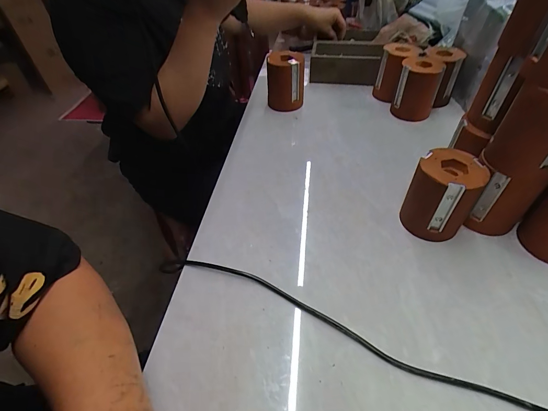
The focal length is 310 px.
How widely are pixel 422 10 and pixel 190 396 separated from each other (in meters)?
0.94

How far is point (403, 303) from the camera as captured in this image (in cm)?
36.8

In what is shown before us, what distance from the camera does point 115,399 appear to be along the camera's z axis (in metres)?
0.21

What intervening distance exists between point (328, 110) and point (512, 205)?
0.38 meters

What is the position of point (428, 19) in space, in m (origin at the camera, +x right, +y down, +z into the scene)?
(0.382, -0.461, 0.765)

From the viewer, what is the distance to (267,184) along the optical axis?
513 mm

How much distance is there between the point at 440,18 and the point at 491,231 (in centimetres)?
58.8

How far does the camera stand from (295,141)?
0.57m

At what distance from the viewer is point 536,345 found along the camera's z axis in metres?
0.32

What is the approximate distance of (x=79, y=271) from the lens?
286 millimetres

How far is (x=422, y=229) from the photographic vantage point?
421mm

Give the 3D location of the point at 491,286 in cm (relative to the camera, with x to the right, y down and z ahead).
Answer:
(26.4, 9.9, 37.5)

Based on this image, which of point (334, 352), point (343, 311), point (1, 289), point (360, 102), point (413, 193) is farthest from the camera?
point (360, 102)

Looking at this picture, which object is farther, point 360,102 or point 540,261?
point 360,102

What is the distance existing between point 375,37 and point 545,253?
0.63 m

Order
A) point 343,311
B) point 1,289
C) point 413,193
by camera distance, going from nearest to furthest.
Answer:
point 1,289, point 343,311, point 413,193

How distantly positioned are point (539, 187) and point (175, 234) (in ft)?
2.51

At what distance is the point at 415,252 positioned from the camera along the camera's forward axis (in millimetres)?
415

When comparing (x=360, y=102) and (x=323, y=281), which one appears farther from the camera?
(x=360, y=102)

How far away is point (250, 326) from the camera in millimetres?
350

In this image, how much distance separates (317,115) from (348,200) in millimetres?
233

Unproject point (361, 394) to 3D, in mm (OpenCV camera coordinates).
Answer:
(84, 183, 300)

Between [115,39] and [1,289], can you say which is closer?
[1,289]
